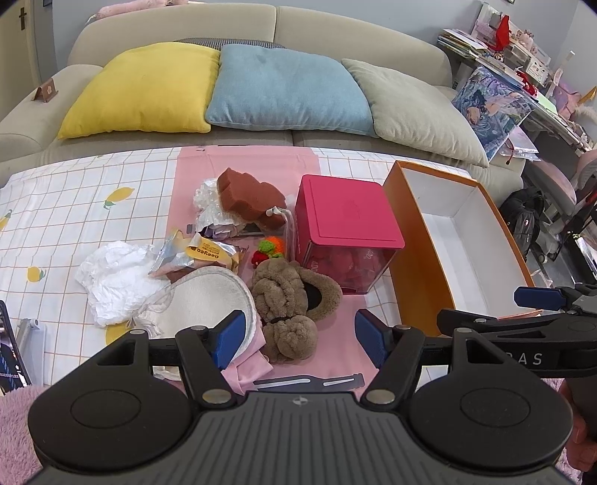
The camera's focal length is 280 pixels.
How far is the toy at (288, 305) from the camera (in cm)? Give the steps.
True size ≈ 11.1 cm
Edges: (266, 355), (305, 268)
Size in pixels = √((305 − 266)² + (355 − 268)²) = 95 px
Distance = focal length × true size / size in pixels = 280 × 11.1 / 95 = 32.7 cm
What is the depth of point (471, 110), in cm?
81.7
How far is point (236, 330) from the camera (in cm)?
12.3
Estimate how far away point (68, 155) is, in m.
0.49
